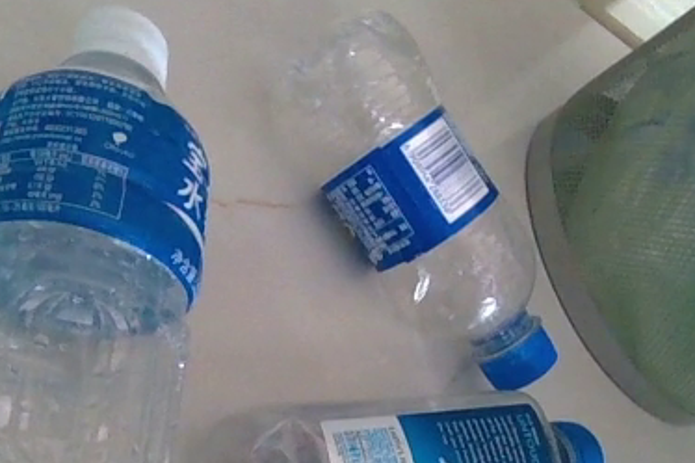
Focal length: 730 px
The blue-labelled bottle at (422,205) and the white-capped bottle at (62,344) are 6.1 inches apart.
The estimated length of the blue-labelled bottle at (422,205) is 6.0 inches.
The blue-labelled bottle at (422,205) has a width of 2.1 inches.
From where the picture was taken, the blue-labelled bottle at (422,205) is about 10.4 inches away.
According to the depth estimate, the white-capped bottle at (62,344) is 6.1 inches from the camera.
